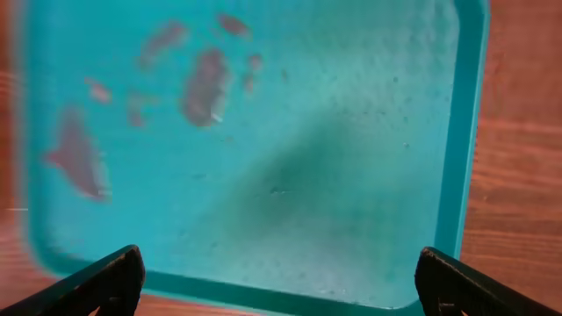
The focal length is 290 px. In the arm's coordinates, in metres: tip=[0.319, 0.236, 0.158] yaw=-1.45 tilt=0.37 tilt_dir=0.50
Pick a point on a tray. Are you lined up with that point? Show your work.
Tray: pixel (247, 132)
Going straight down, the gripper lands at: (305, 180)
Gap right in the image ~ -0.054 m
Gap up in the image ~ 0.043 m
Image right, in the arm's axes = (cos(yaw), sin(yaw)) = (cos(-1.45), sin(-1.45)) = (0.121, -0.993)
Image up, in the arm's axes = (-sin(yaw), cos(yaw)) = (0.993, 0.121)
Move = gap right * image right + gap up * image up = -0.054 * (0.121, -0.993) + 0.043 * (0.993, 0.121) = (0.036, 0.059) m
Target = tip + move = (0.319, 0.236) + (0.036, 0.059) = (0.355, 0.295) m
Length of the move = sqrt(0.036**2 + 0.059**2) = 0.069 m
Lined up (within 0.02 m)? 0.069 >= 0.02, so no
